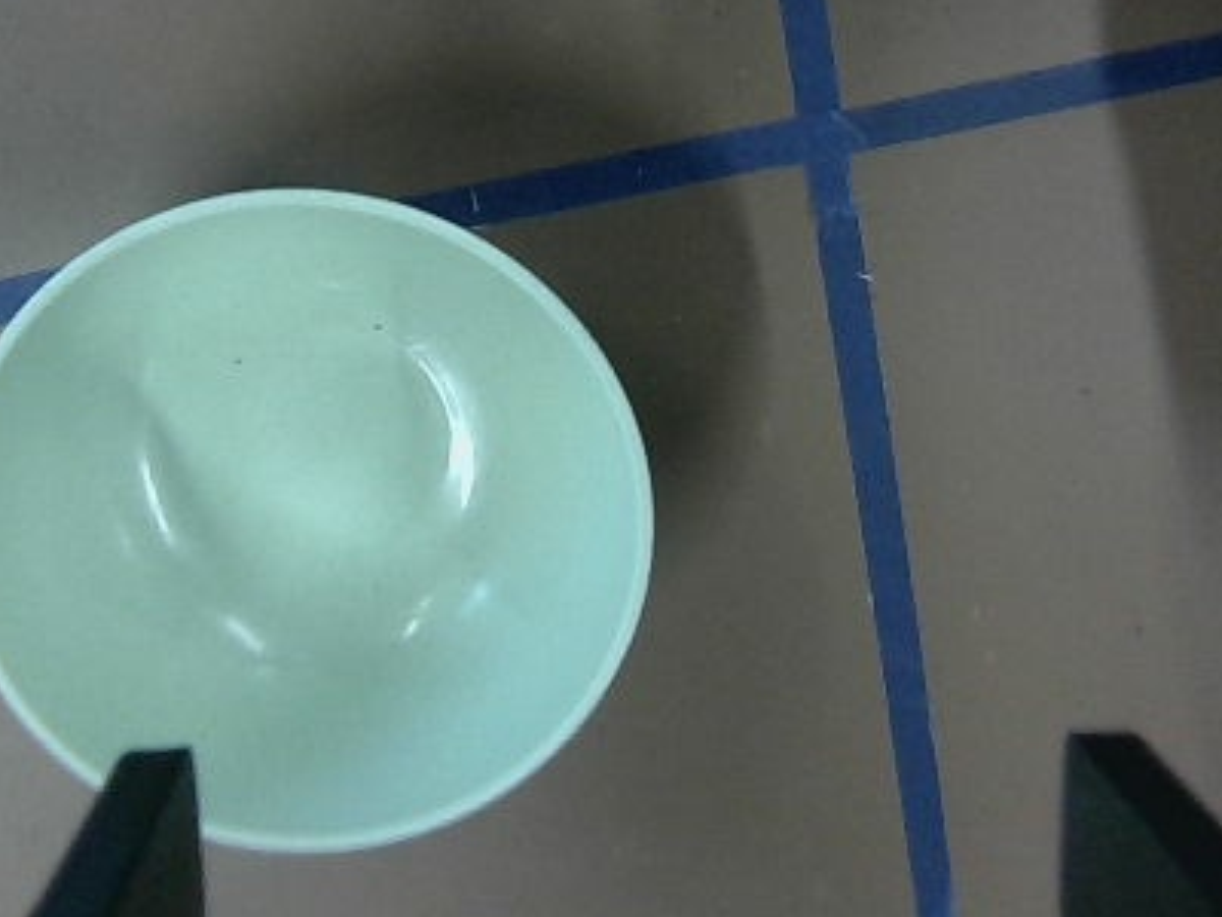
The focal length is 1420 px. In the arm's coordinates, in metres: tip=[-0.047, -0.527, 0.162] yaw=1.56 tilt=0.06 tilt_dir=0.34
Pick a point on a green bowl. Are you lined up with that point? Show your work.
Green bowl: at (297, 524)
Spot straight below the gripper: (564, 441)
Error right in the picture ~ -0.060 m
Error up in the picture ~ -0.030 m
Picture right, in the arm's axes = (cos(yaw), sin(yaw)) = (cos(1.56), sin(1.56)) = (0.011, 1.000)
Picture up, in the arm's axes = (-sin(yaw), cos(yaw)) = (-1.000, 0.011)
Move = error right * picture right + error up * picture up = -0.060 * (0.011, 1.000) + (-0.030) * (-1.000, 0.011) = (0.029, -0.060) m
New position = tip + move = (-0.047, -0.527) + (0.029, -0.060) = (-0.018, -0.587) m
Distance to move = sqrt(0.029**2 + (-0.060)**2) = 0.067 m
Lined up (within 0.02 m)? 0.067 >= 0.02, so no
